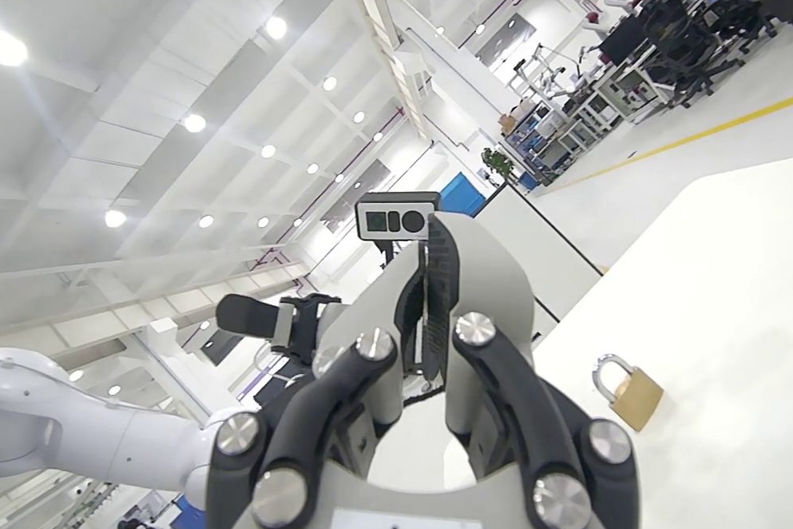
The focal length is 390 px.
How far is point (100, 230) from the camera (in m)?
4.34
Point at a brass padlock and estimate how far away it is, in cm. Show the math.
Pixel: (634, 400)
Edges: (610, 404), (641, 370)
Size in the image = sqrt((641 - 610)^2 + (404 - 370)^2) = 46 px
Physical size ≈ 4.1 cm
Distance from the camera = focal length * physical size / size in the image = 390 * 4.1 / 46 = 34.8 cm
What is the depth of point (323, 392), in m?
0.08
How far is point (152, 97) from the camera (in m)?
3.50
